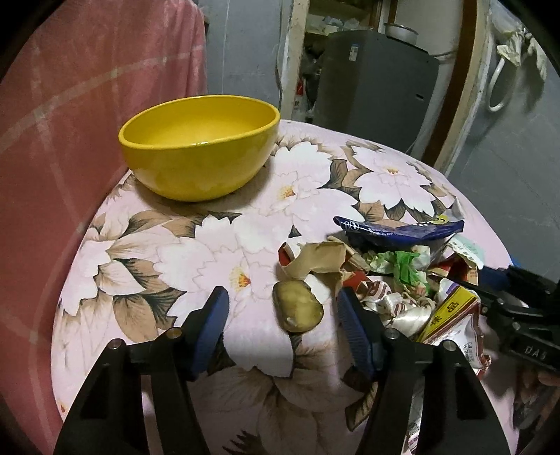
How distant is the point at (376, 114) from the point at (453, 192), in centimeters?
About 89.1 centimeters
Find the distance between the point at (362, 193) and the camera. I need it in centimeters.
About 18.8 centimeters
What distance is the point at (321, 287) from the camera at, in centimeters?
About 13.2 centimeters
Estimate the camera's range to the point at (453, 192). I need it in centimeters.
About 21.7 centimeters
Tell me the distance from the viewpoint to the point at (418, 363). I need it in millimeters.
About 57 millimeters
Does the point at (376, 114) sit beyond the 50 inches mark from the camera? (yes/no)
No
